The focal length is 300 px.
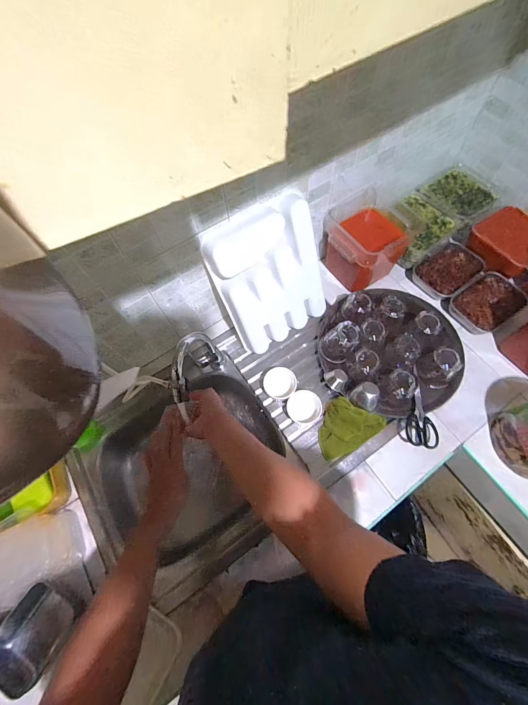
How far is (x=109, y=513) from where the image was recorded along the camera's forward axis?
0.68 m

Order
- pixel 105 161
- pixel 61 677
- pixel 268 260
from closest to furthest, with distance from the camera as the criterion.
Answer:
pixel 105 161
pixel 61 677
pixel 268 260

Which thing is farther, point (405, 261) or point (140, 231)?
point (405, 261)

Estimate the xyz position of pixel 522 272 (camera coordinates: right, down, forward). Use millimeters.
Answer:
(686, -211, 805)

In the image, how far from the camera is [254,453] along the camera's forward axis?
0.50 metres

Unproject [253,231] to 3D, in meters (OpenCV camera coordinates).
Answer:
(-0.021, -0.235, 0.591)

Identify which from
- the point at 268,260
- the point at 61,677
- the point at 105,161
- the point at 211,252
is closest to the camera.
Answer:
the point at 105,161

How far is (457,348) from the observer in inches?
29.83

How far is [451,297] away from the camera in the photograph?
2.603ft

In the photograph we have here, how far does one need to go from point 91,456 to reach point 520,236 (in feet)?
4.13

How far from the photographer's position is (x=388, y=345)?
0.75m

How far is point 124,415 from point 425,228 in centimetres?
94.3

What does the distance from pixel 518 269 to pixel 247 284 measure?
28.10 inches

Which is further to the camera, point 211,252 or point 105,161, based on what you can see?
point 211,252

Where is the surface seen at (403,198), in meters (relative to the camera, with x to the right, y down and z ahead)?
(0.402, -0.444, 0.875)

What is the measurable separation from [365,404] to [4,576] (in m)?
0.77

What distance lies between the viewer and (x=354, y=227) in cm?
79.0

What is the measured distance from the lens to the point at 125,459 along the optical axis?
763 millimetres

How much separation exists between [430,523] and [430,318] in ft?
2.54

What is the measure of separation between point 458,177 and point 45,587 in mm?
1414

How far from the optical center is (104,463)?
0.73 meters

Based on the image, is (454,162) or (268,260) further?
(454,162)

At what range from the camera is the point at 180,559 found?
24.10 inches
